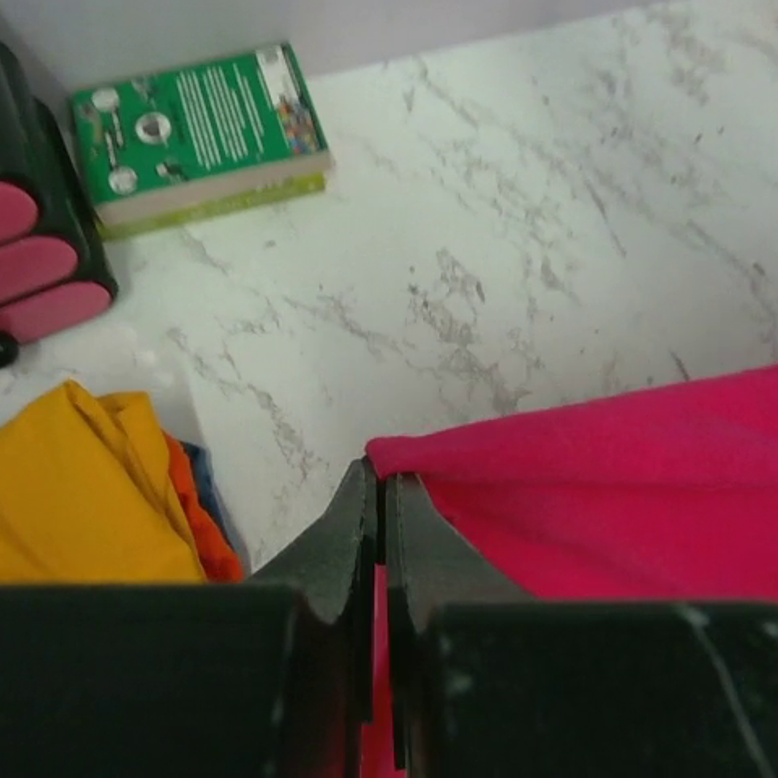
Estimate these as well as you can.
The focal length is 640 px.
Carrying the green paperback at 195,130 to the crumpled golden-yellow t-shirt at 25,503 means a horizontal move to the left in the frame.
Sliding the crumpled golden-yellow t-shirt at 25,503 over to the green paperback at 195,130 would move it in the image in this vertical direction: up.
